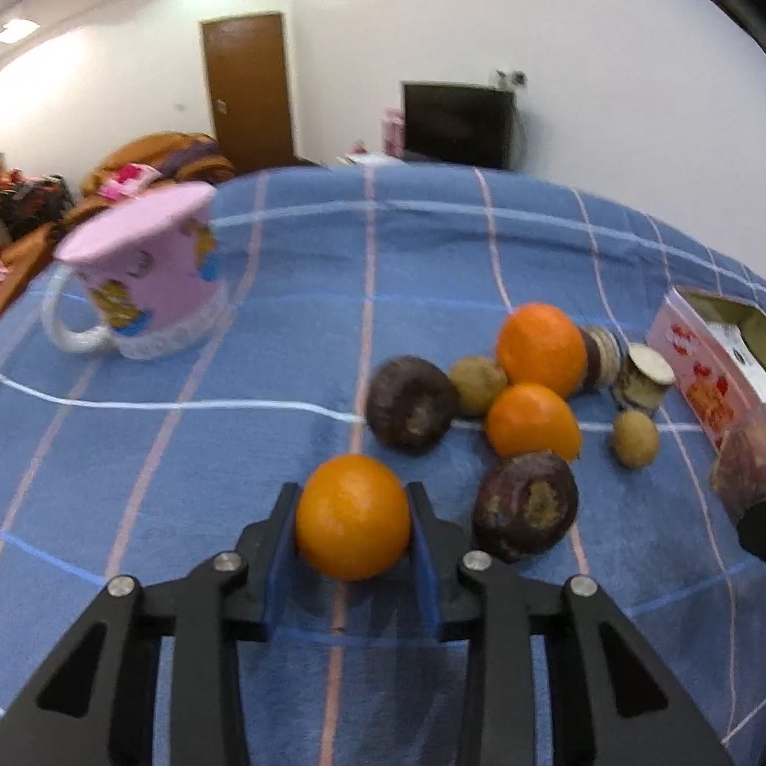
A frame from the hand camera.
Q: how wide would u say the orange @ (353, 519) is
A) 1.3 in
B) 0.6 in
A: A
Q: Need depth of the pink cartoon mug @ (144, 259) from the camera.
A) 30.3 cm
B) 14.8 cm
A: B
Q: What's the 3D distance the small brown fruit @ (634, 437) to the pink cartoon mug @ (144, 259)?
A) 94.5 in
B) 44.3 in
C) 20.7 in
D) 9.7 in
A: D
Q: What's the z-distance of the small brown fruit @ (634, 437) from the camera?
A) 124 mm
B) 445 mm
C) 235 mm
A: A
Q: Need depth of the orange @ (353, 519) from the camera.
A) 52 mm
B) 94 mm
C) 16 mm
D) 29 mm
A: B
